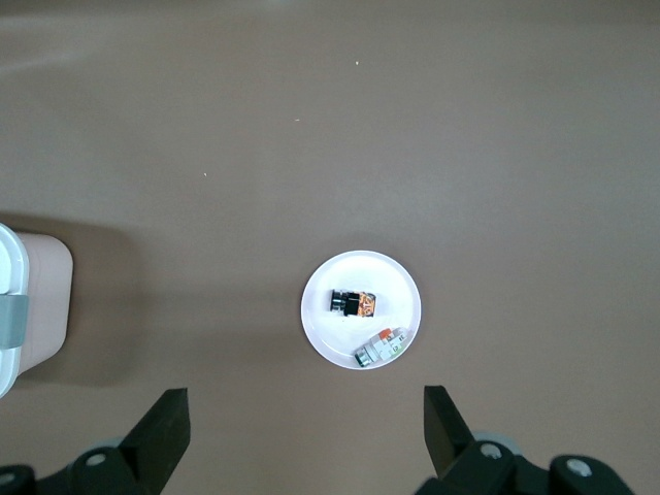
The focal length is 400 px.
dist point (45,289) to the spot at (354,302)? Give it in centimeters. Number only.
43.7
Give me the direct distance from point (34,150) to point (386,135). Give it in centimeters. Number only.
55.4
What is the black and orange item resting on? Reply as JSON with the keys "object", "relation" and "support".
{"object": "black and orange item", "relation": "on", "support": "round white plate"}
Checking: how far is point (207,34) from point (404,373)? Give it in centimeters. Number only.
61.6
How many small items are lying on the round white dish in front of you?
Two items
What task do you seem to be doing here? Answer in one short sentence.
I seem to be moving small items onto or off a white plate.
